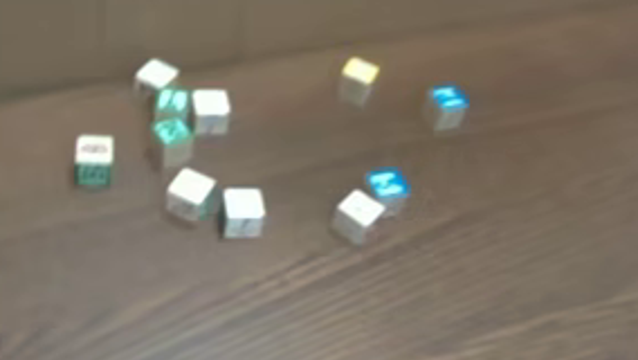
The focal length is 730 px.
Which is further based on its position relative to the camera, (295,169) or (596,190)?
(596,190)

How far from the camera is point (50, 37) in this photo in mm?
650

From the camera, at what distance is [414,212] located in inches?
26.73

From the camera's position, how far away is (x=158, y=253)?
58.4cm

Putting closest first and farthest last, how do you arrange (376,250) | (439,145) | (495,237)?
(376,250) → (495,237) → (439,145)

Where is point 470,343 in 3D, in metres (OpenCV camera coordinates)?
(0.120, 0.131, 0.591)

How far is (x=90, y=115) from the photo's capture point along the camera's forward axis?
67.4 centimetres

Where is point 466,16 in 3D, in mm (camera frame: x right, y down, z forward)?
(165, -184, 895)

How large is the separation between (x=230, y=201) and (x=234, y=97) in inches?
6.67

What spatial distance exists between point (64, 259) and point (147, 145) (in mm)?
149

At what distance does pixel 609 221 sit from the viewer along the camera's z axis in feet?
2.381

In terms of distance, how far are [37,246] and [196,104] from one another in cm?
19.7

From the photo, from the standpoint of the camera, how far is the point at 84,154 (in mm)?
599

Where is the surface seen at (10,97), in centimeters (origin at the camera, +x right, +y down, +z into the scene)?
(-29.1, -7.8, 66.9)

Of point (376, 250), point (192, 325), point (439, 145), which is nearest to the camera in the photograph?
point (192, 325)

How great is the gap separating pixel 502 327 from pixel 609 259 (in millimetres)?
145

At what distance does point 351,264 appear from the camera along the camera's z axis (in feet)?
2.041

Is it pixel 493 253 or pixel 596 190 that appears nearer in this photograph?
pixel 493 253

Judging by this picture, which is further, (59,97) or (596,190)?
(596,190)

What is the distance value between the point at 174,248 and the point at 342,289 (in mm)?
142

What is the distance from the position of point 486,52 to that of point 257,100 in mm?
292

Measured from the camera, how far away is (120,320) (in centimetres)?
53.2

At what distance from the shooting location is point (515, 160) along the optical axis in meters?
0.758
